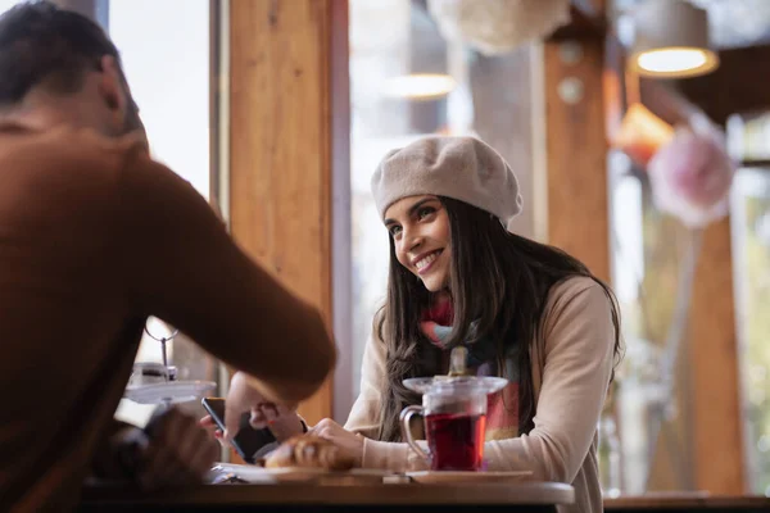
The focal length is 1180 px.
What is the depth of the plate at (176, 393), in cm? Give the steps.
Opposite edges: (124, 394), (215, 389)
Physical size ≈ 14.6 cm
Apparent size = √((215 - 124)² + (394 - 389)²) = 91 px
Depth = focal length · physical size / apparent size = 1180 · 14.6 / 91 = 189.3 cm
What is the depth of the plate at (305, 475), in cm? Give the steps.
Opposite edges: (208, 474), (387, 475)
Physical size ≈ 23.5 cm
Apparent size = √((387 - 208)² + (475 - 474)²) = 179 px
Depth = focal length · physical size / apparent size = 1180 · 23.5 / 179 = 154.9 cm
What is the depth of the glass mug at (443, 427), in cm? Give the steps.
Opposite edges: (443, 386), (443, 470)
Physical size ≈ 12.4 cm
Apparent size = 470 - 386 = 84 px
Depth = focal length · physical size / apparent size = 1180 · 12.4 / 84 = 174.2 cm
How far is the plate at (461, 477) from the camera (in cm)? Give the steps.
Opposite edges: (408, 477), (532, 477)
Physical size ≈ 16.5 cm
Apparent size = 532 - 408 = 124 px
Depth = focal length · physical size / apparent size = 1180 · 16.5 / 124 = 157.0 cm
